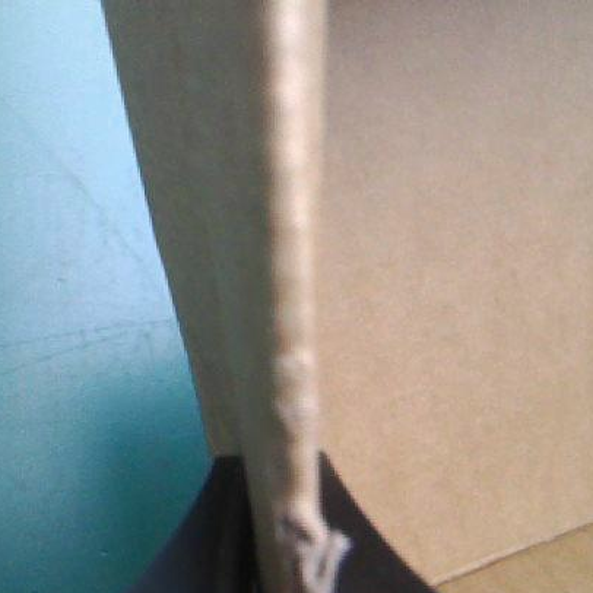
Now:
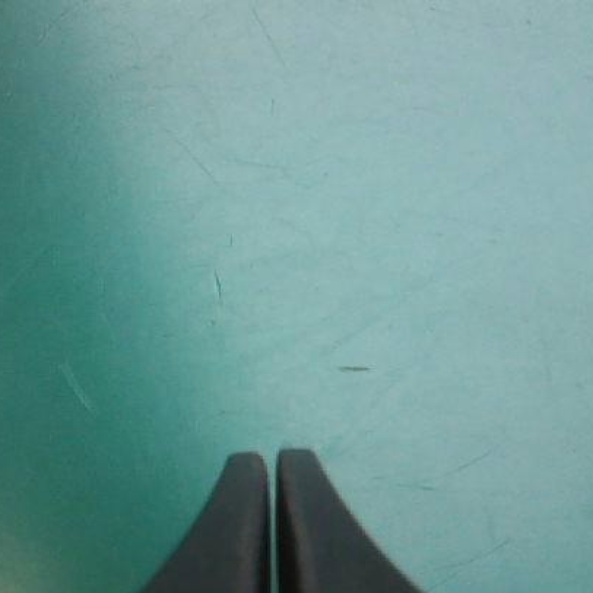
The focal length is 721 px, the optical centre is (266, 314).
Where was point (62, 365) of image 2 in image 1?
out of view
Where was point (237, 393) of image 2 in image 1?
out of view
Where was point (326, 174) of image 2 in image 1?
out of view
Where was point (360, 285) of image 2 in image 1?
out of view
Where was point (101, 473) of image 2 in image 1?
out of view
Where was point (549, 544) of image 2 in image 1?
out of view
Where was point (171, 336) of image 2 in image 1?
out of view
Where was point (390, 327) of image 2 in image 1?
out of view
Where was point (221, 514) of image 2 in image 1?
on the gripper
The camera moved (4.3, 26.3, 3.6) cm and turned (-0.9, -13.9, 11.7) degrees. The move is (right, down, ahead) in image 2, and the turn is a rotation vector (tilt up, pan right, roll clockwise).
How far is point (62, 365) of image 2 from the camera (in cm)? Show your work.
Match in image 1: out of view, so can't triangulate
Depth by eye: about 22.2 cm
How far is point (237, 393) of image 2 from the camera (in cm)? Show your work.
Match in image 1: out of view, so can't triangulate
Depth by eye: about 21.9 cm
